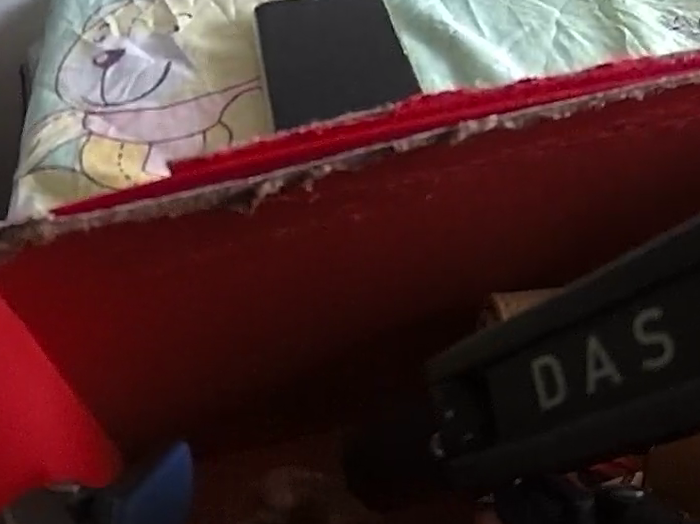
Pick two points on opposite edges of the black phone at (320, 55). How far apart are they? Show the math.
Physical size ≈ 7.3 cm
Edge pixels: (263, 69), (398, 37)
Size in the image = sqrt((398 - 263)^2 + (69 - 37)^2) = 139 px
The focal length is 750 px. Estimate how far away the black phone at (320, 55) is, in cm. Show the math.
Depth = focal length * physical size / size in the image = 750 * 7.3 / 139 = 39.4 cm
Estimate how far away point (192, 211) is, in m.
0.16
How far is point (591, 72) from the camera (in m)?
0.17
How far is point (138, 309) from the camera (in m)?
0.18
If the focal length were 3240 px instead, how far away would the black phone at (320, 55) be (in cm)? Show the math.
Depth = focal length * physical size / size in the image = 3240 * 7.3 / 139 = 170.2 cm
